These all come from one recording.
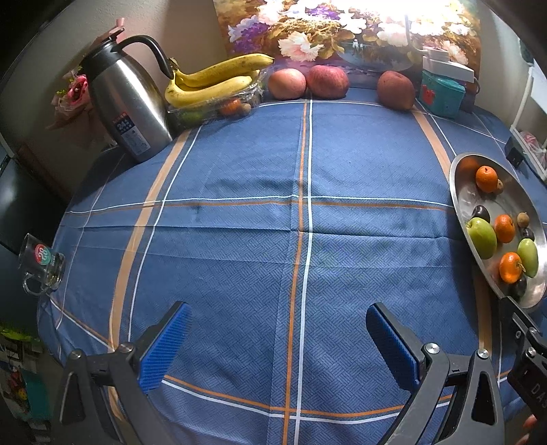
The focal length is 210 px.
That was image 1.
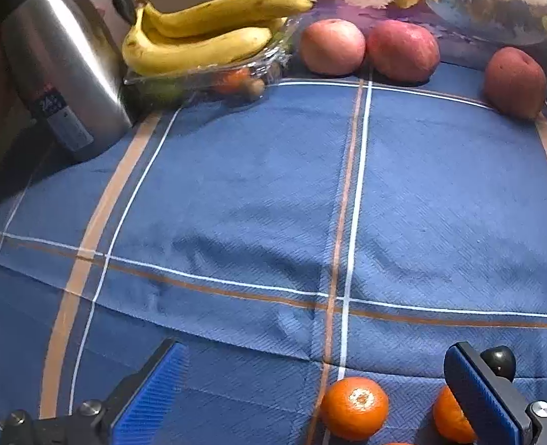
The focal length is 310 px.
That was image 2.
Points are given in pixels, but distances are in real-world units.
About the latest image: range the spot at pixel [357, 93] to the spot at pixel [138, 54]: 239 mm
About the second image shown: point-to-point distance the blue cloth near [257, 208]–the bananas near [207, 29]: 214 mm
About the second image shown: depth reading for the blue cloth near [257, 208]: 236 mm
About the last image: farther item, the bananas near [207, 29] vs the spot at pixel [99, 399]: the bananas near [207, 29]
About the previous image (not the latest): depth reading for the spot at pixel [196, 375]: 159 mm
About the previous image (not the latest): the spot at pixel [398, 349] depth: 70 mm
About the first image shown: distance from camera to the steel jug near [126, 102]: 228 mm
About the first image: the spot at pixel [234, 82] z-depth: 280 mm
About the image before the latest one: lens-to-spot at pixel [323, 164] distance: 243 mm
